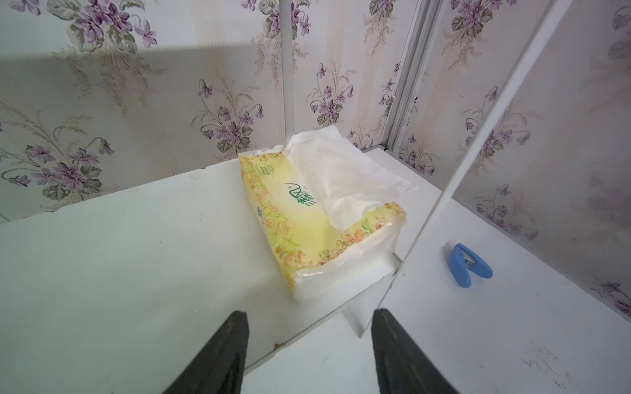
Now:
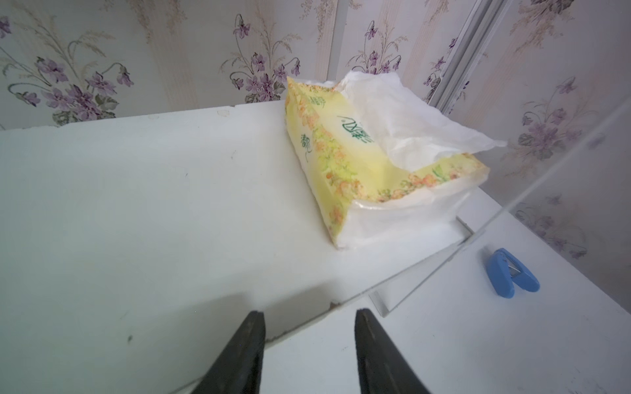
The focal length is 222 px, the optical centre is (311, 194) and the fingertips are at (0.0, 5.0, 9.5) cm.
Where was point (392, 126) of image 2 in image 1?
[329, 187]
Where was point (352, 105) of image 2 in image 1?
[297, 169]
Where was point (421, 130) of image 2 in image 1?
[353, 186]
